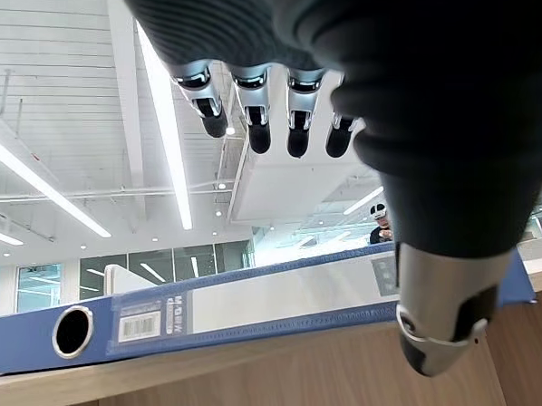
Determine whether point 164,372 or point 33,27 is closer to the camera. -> The closer one is point 164,372.
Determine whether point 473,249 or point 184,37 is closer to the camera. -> The closer one is point 473,249.
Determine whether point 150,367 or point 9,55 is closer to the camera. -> The closer one is point 150,367.
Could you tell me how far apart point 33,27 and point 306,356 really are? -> That's roughly 2843 mm.
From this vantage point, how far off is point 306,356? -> Roughly 495 mm from the viewpoint.
